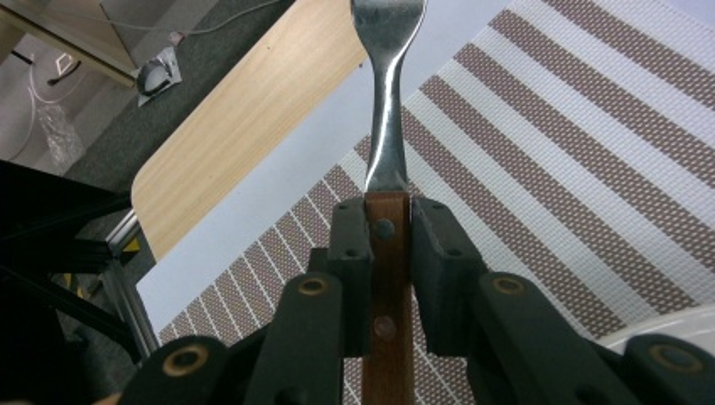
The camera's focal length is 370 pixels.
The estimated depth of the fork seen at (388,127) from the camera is 9.6 cm.
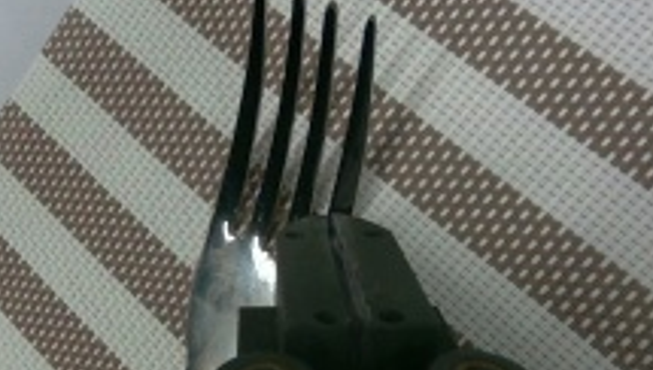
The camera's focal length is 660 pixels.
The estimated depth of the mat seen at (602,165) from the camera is 11.8 cm.
